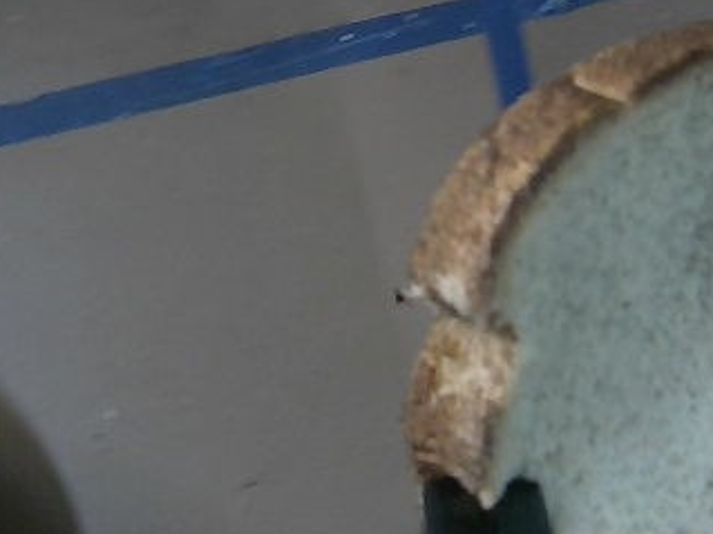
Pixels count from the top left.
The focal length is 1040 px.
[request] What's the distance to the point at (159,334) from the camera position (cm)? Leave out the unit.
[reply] 26.8
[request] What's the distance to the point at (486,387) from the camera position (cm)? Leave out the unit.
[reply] 14.2
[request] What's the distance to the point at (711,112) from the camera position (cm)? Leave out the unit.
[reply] 14.5
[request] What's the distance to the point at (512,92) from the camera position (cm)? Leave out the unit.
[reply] 26.5
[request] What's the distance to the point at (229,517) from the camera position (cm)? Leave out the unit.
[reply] 28.6
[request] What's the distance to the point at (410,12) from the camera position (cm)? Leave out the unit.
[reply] 25.4
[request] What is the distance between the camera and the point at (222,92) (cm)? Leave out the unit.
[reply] 25.3
